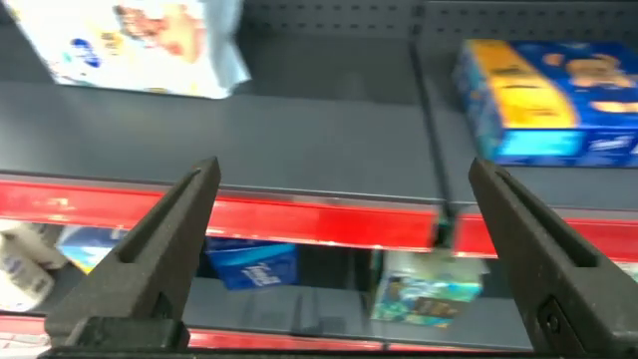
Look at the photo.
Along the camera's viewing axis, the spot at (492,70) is 315 millimeters out.
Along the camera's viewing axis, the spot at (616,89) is 299 millimeters out.
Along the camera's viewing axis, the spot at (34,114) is 355 millimeters out.
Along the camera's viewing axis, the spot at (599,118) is 274 millimeters out.
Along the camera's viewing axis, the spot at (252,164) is 304 millimeters out.
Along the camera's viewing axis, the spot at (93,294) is 69 millimeters out.
